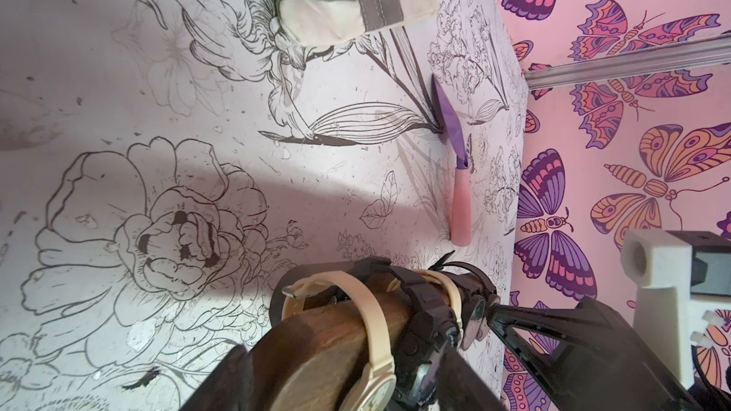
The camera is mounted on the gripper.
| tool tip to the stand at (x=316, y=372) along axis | 0.9 cm |
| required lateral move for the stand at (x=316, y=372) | left |
